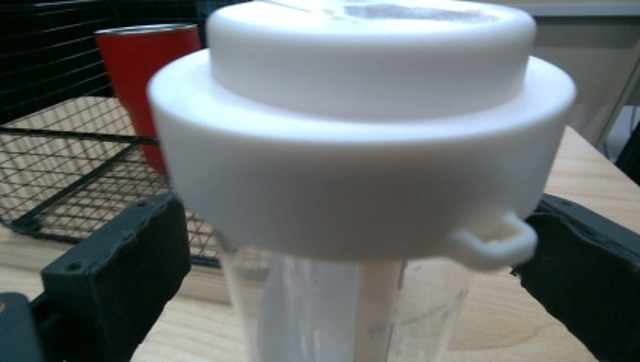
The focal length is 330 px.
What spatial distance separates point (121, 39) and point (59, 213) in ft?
0.55

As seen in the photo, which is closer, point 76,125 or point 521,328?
point 521,328

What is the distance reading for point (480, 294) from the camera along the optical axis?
216mm

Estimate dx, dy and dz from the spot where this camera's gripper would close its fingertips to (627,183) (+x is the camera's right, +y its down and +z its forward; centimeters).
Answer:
(29.7, -0.4, 21.2)

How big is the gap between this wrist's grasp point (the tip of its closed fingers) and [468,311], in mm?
148

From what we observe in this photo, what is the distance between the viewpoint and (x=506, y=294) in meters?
0.22

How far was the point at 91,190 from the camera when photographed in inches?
13.03

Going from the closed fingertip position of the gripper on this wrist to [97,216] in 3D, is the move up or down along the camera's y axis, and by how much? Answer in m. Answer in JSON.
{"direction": "down", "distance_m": 0.026}

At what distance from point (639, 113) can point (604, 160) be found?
161.2 centimetres

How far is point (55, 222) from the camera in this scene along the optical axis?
28.7 cm

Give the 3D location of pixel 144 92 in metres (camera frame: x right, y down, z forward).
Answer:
(-0.150, -0.075, 0.279)

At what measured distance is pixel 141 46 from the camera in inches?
10.24

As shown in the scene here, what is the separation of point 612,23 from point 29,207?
1858 millimetres

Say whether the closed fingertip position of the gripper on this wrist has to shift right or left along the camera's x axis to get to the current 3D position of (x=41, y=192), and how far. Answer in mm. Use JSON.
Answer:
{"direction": "left", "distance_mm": 287}

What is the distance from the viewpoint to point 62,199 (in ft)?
1.04

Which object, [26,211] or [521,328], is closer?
[521,328]

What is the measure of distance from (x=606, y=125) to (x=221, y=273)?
6.244 ft

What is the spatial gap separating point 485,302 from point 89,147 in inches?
18.23

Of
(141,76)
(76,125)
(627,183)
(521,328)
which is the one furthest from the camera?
(76,125)

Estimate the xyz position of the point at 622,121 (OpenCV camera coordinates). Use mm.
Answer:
(1405, -275, 1511)

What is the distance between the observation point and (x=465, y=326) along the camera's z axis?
198 millimetres

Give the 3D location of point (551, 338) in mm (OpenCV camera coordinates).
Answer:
(135, 92, 190)

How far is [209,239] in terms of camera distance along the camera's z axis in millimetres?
269

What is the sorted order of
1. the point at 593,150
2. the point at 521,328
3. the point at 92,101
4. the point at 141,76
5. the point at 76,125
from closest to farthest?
the point at 521,328 < the point at 141,76 < the point at 593,150 < the point at 76,125 < the point at 92,101

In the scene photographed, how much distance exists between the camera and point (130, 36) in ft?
0.84

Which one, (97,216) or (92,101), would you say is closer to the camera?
(97,216)

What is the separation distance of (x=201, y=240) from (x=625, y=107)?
1.96 meters
